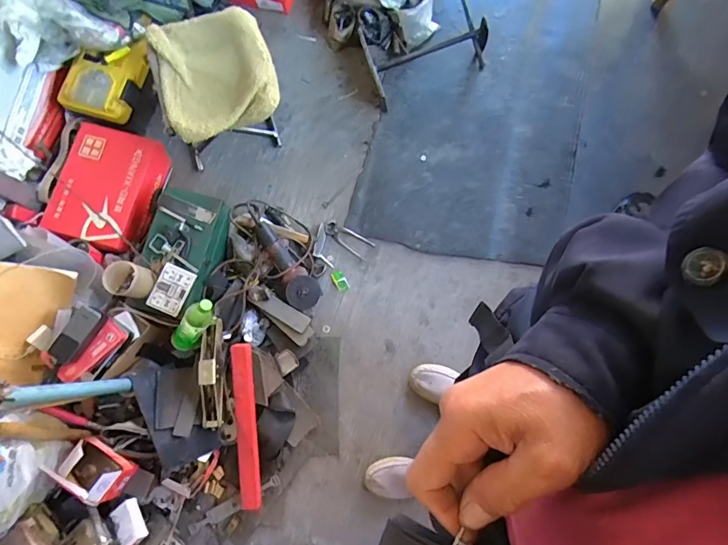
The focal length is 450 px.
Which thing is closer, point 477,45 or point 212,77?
point 212,77

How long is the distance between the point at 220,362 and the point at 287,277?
11.10 inches

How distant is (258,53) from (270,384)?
0.834 meters

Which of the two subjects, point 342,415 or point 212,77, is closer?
point 212,77

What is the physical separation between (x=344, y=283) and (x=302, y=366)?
0.875ft

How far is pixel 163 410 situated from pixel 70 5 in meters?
0.930

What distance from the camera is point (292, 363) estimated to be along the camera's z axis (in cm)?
123.8

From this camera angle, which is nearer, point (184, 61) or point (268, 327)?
point (184, 61)

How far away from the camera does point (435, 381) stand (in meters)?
1.210

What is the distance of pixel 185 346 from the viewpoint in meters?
1.119

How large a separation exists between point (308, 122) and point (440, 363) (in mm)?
802

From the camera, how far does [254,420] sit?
116.4cm

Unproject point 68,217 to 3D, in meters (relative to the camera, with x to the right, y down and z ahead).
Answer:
(-0.757, -0.141, 1.142)

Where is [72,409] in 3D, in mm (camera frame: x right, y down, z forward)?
(-699, 329, 1072)

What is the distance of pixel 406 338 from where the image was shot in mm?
1298

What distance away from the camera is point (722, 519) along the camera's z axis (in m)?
0.188

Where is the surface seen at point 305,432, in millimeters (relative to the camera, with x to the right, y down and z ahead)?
(-159, 433, 1210)

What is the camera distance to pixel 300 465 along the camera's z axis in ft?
3.919

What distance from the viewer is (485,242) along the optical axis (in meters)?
1.322

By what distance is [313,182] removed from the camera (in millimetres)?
1324

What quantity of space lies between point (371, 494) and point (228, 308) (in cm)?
62.4
